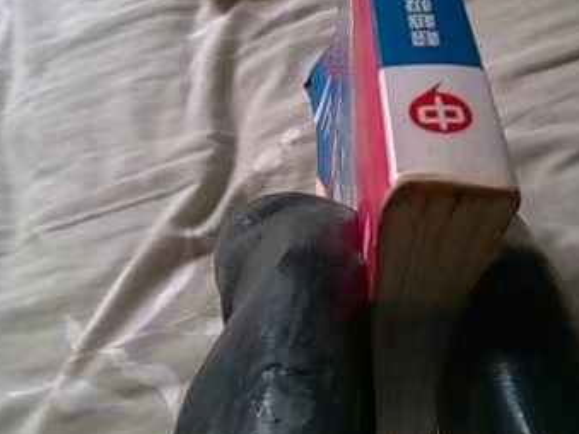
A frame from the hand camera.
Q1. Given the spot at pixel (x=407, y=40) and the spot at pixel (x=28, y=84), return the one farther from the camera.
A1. spot at pixel (x=28, y=84)

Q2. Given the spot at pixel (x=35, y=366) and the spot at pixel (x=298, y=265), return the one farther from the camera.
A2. spot at pixel (x=35, y=366)

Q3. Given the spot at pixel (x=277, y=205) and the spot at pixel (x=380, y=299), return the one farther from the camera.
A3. spot at pixel (x=277, y=205)

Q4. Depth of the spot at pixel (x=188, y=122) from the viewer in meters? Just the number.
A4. 0.423

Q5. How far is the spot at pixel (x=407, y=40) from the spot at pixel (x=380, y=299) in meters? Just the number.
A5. 0.027

